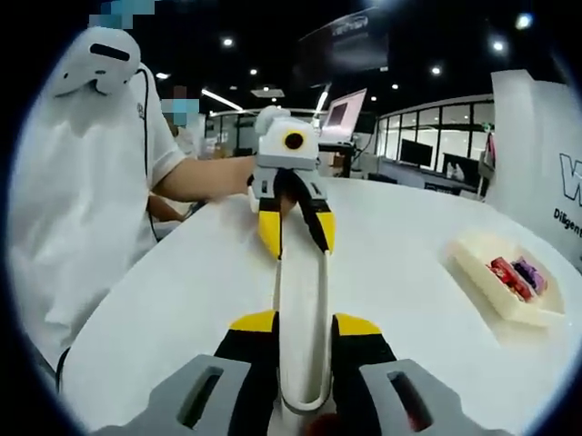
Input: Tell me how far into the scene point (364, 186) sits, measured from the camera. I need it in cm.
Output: About 56.2 cm.
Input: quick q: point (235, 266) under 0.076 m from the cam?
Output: nope
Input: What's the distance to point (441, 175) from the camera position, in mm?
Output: Maybe 1880 mm.
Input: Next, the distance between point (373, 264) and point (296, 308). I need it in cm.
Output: 9.7 cm
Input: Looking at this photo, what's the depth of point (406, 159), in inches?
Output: It's roughly 99.1 in from the lens.
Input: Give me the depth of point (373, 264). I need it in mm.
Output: It's roughly 186 mm from the lens.
